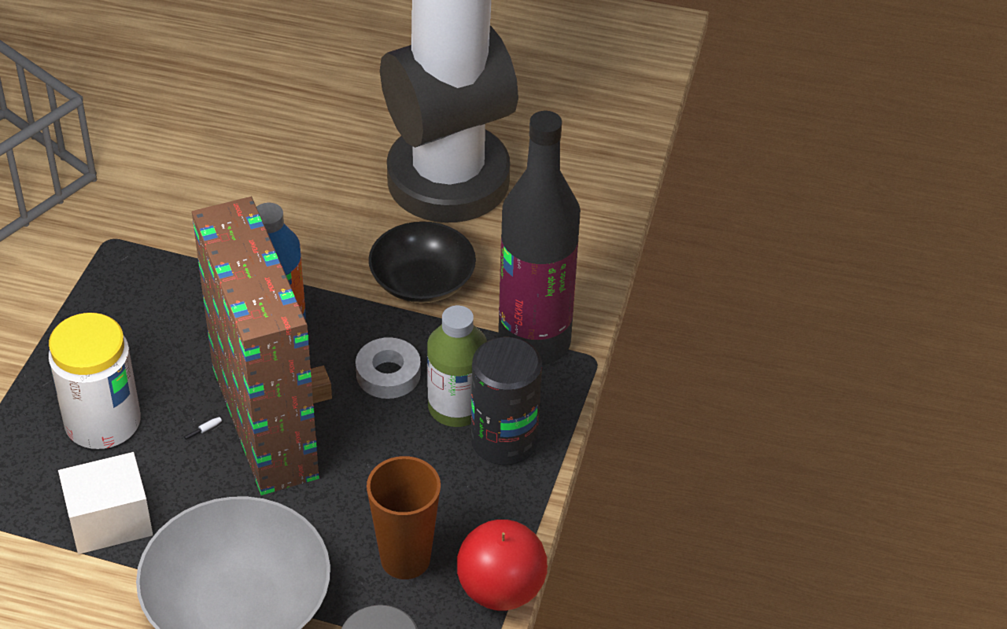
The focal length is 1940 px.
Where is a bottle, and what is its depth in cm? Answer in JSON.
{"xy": [540, 248], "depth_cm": 185.9}
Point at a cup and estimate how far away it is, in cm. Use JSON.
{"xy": [407, 529], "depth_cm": 173.4}
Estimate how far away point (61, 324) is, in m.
1.841
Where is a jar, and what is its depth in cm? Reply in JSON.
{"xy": [94, 380], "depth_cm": 182.0}
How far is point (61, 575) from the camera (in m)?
1.800
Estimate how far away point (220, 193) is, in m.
2.147
